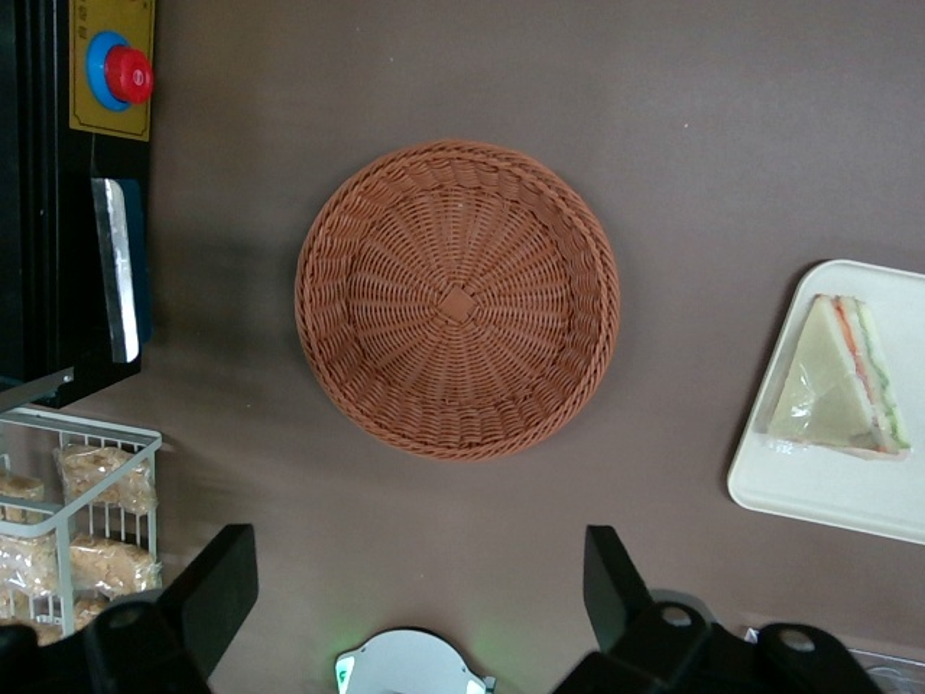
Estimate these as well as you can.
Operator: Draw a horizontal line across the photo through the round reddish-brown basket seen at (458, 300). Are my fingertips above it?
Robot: no
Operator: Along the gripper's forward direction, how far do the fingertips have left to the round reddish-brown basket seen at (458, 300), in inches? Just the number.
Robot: 15.4
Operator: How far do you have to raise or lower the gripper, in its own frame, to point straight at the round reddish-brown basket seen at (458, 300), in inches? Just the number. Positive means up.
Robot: 1.6
